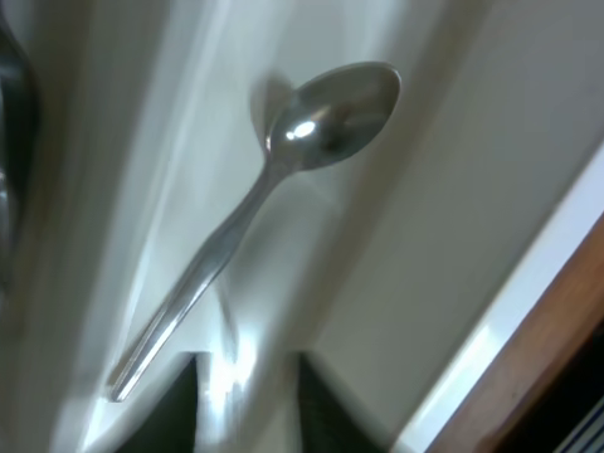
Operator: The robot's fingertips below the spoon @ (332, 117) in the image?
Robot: Yes.
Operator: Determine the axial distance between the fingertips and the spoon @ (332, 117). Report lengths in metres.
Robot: Approx. 0.048 m.
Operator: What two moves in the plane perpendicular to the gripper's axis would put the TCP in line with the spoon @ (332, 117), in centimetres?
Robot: It's 2.4 cm right and 4.9 cm up in the gripper's frame.
